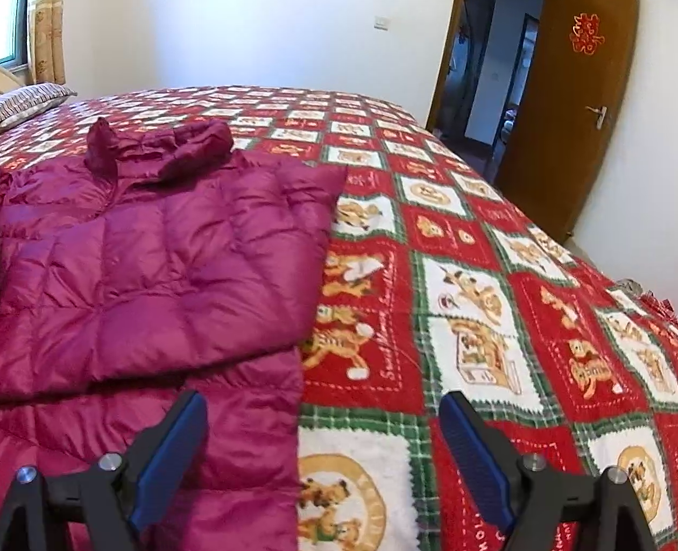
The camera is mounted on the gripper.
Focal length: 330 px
<question>Is the point at (81, 120) nearer to the point the photo was taken from than the point at (543, 357)?</question>
<answer>no</answer>
<question>Is the point at (207, 326) nearer to the point the photo was taken from than the point at (149, 187)?</question>
<answer>yes</answer>
<question>Is the point at (252, 196) nearer to the point the photo was taken from than the point at (361, 92)?</question>
<answer>yes</answer>
